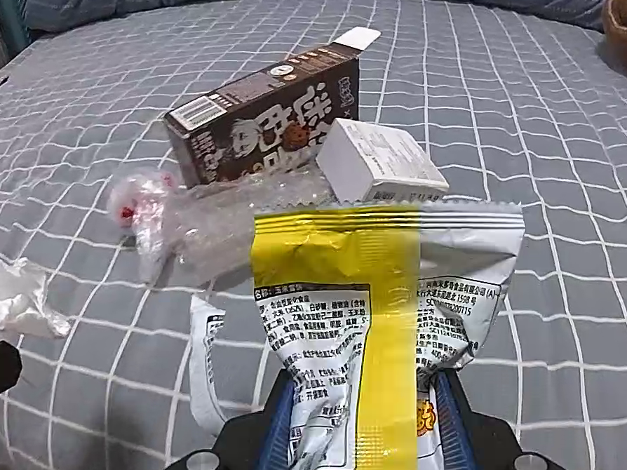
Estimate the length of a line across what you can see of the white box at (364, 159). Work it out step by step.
True span ≈ 8.5 cm
Opposite edges: (316, 160), (430, 159)
Span in the image = √((430 − 316)² + (160 − 159)²) = 114 px
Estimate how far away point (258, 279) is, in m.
0.11
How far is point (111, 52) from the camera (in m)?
0.63
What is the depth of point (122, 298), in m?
0.27
